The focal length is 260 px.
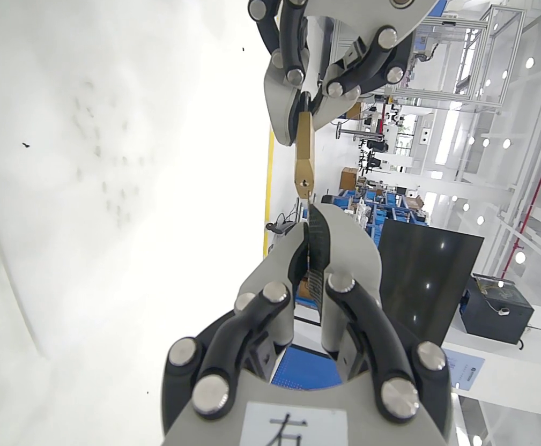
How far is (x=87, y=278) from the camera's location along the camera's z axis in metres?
0.23

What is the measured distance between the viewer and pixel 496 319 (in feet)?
7.22

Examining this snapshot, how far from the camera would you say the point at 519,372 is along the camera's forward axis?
2086mm

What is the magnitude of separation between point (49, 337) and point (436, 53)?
3.55 meters

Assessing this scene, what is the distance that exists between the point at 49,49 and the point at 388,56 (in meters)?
0.22

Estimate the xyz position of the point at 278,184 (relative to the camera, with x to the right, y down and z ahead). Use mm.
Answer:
(101, -365, 2454)

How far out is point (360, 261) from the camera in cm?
9.8

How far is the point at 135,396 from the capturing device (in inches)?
12.59

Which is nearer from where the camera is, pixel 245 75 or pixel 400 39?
pixel 400 39

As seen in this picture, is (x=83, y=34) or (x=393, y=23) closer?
(x=393, y=23)

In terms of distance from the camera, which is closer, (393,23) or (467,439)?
(393,23)

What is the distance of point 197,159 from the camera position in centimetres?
33.0

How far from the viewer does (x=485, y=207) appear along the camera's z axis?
5.05m

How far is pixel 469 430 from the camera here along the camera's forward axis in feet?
13.99

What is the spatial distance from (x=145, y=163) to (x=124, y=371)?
0.23 meters

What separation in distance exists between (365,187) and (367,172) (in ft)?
1.54

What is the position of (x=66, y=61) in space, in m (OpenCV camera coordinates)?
(-0.145, -0.114, 0.182)
